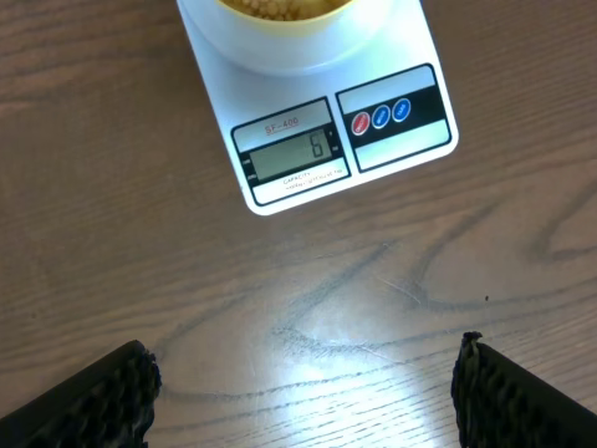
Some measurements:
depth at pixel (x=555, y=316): 29.0 cm.
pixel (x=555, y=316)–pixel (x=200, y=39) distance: 31.5 cm.
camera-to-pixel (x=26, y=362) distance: 29.6 cm.
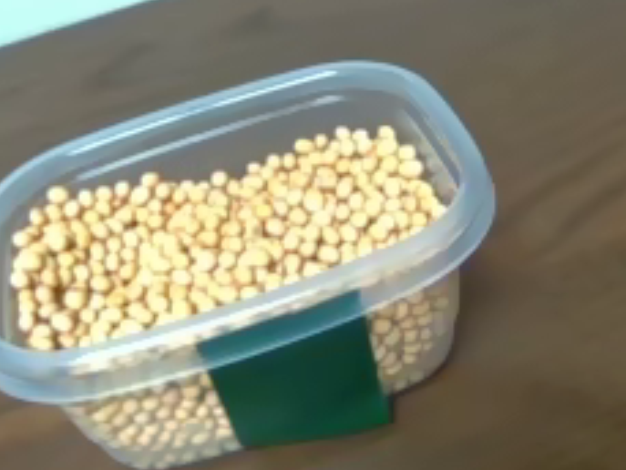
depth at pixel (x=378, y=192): 29.4 cm.
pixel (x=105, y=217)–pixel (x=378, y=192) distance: 9.4 cm.
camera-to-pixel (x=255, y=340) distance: 23.5 cm.
